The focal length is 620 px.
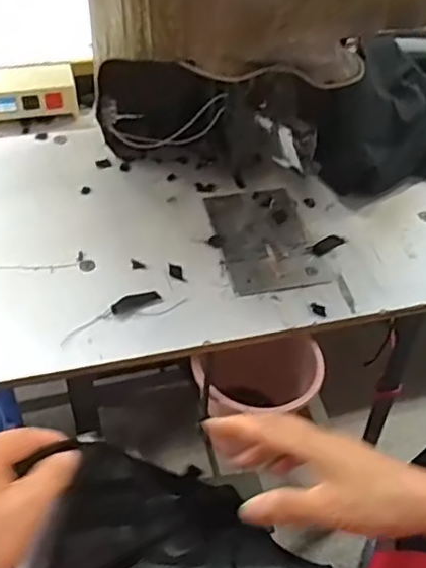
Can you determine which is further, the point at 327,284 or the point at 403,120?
the point at 403,120

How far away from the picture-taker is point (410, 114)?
672mm

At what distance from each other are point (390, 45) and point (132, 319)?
421 millimetres

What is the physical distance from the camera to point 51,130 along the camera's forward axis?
2.395 ft

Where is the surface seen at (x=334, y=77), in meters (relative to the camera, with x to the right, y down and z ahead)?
(0.094, -0.159, 0.495)

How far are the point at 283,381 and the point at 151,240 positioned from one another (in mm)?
605

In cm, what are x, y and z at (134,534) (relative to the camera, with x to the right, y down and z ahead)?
(-6.4, 20.5, 49.1)

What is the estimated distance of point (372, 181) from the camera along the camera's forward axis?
0.659 m

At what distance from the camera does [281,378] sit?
1.146 metres

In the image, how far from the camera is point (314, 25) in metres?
0.452

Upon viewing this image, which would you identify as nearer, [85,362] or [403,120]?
[85,362]

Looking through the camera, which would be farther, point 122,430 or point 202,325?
point 122,430

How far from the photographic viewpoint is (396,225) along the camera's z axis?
2.185ft

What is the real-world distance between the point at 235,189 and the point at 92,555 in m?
0.395

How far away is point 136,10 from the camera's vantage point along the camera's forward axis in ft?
1.412

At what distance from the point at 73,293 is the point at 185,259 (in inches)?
4.43

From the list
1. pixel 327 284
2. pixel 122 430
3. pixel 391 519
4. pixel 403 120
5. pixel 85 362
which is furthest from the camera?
pixel 122 430

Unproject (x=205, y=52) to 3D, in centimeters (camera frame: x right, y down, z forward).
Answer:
(-0.5, -16.3, 45.1)

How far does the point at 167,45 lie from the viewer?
0.440 m

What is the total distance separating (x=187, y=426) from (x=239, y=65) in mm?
776

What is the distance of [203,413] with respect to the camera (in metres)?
1.066

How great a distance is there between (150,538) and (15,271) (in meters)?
0.274

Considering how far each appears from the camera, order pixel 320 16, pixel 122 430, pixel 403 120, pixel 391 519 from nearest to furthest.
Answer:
1. pixel 391 519
2. pixel 320 16
3. pixel 403 120
4. pixel 122 430
